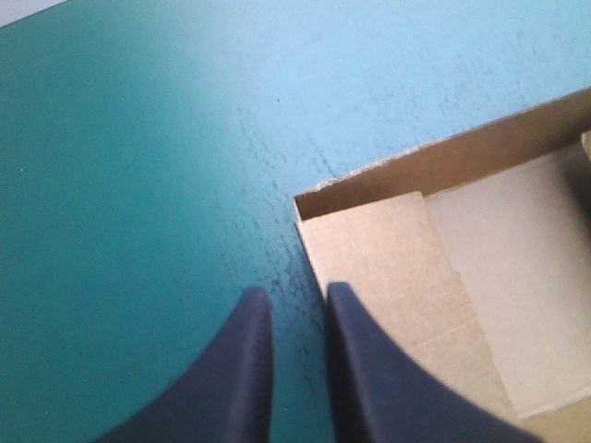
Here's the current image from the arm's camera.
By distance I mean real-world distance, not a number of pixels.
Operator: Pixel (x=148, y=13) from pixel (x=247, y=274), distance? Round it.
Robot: About 11 inches.
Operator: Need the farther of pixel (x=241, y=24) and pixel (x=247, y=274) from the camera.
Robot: Pixel (x=241, y=24).
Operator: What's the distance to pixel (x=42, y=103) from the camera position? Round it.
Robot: About 17 inches.
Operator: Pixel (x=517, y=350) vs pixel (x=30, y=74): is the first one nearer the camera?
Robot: Yes.
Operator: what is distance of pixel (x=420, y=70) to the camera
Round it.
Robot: About 16 inches.
